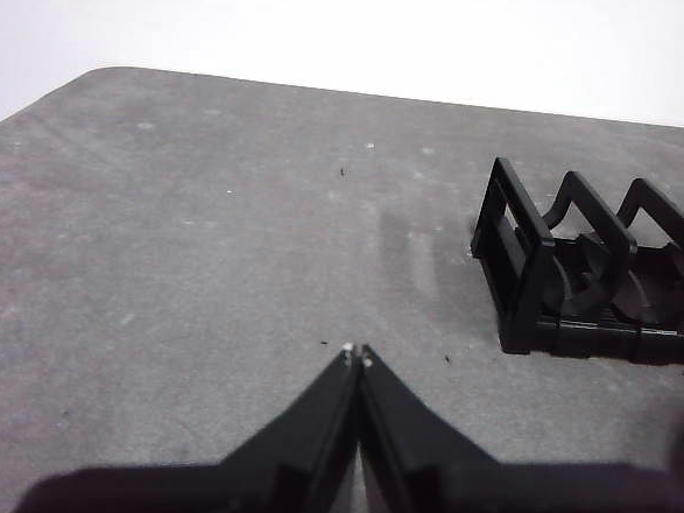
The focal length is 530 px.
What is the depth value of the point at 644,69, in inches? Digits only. 29
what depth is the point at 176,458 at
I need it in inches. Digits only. 9
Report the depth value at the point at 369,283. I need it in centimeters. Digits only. 37
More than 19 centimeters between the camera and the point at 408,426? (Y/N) N
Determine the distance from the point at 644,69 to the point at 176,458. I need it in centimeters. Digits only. 77
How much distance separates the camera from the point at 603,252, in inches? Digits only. 15
